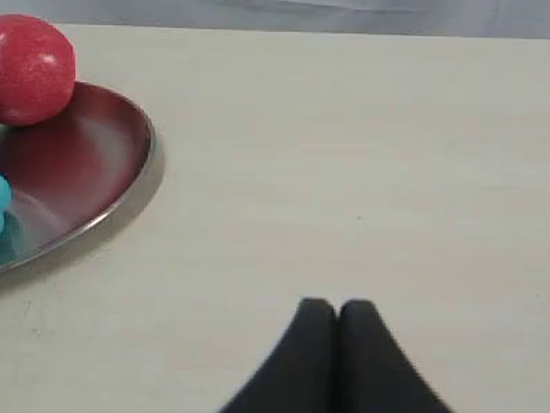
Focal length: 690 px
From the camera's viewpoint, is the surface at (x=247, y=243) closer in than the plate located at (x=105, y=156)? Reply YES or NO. YES
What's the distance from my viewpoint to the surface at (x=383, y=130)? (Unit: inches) 20.6 inches
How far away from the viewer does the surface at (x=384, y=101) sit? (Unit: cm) 56.2 centimetres
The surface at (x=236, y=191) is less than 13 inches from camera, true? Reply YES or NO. NO
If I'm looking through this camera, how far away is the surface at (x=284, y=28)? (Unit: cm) 112.1 centimetres
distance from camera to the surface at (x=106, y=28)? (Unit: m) 0.719 metres
